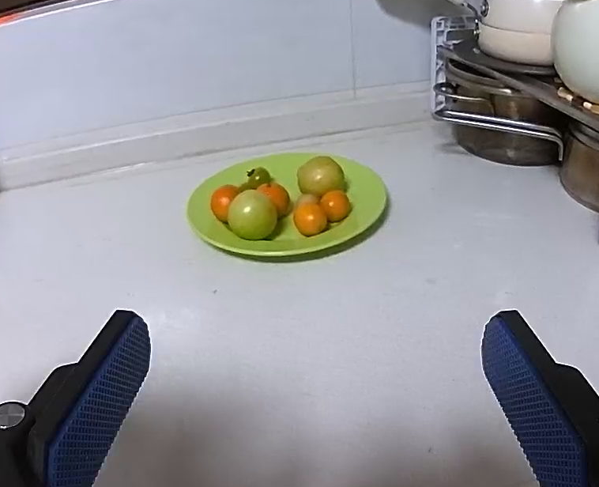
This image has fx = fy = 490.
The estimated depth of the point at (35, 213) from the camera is 58.8 centimeters.
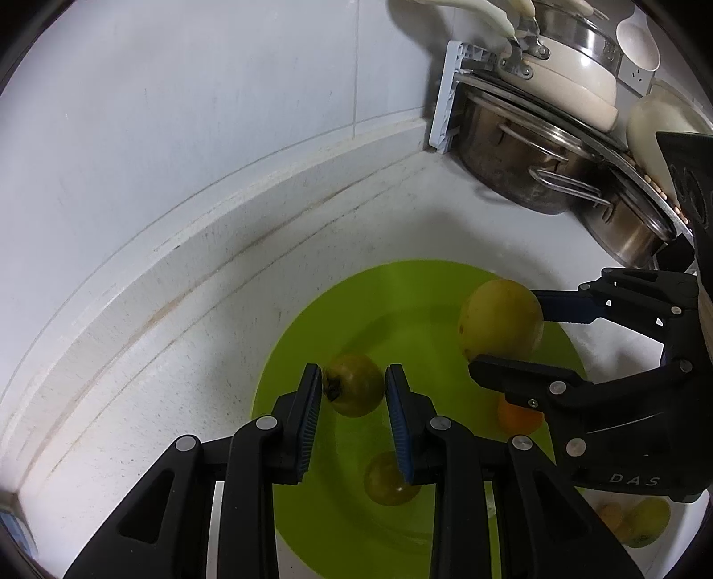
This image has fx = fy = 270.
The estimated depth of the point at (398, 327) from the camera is 17.2 centimeters.
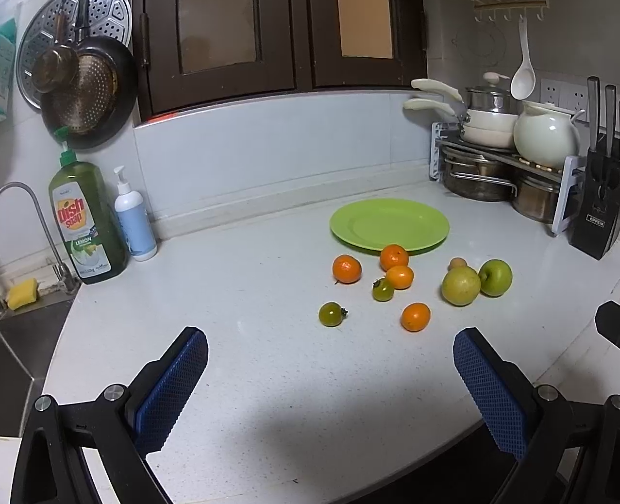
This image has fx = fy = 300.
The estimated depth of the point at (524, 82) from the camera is 46.7 centimeters.
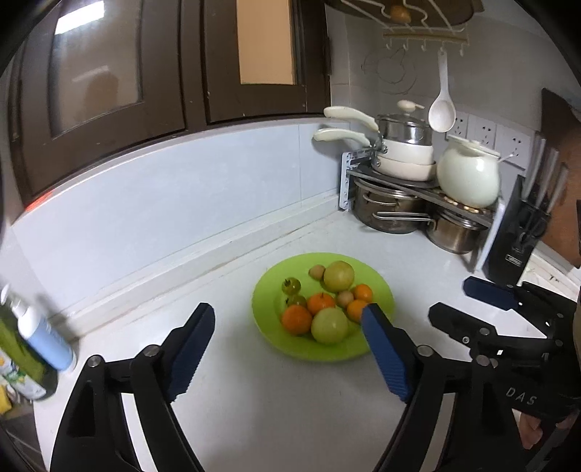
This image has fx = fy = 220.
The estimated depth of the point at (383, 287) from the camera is 33.8 centimeters.
